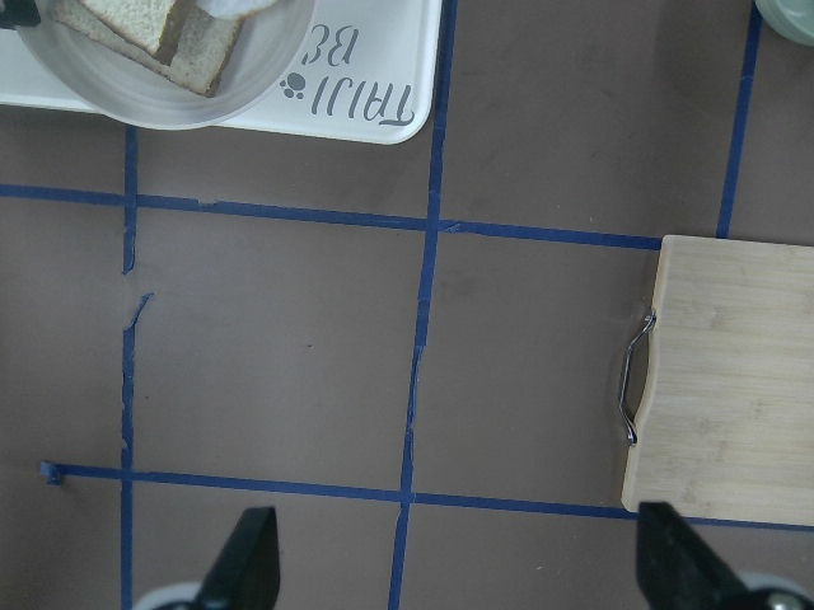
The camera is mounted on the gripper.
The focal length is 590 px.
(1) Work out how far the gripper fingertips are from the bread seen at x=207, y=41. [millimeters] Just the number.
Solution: 342
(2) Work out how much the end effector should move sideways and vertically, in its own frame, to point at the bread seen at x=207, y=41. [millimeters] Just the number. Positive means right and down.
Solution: [-141, -201]
